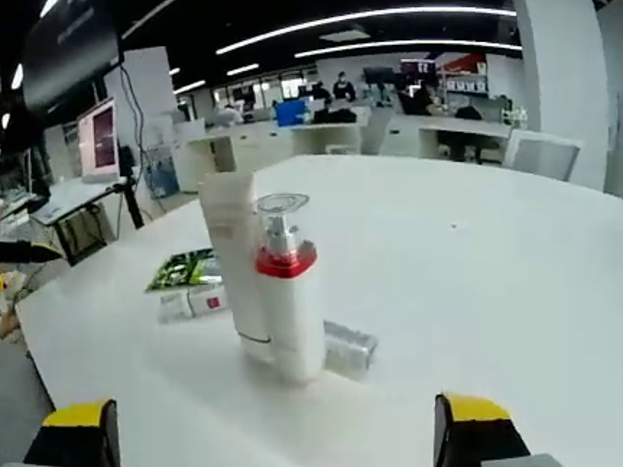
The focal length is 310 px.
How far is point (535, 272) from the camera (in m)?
0.326
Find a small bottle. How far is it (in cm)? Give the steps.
Pixel: (286, 259)
Edges: (259, 291), (318, 286)
Size in the image = √((318 − 259)² + (291 − 286)²) = 59 px
True size ≈ 4.4 cm
Depth = focal length × true size ÷ size in the image = 310 × 4.4 ÷ 59 = 23.1 cm
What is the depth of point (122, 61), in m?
0.515
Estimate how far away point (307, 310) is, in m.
0.229
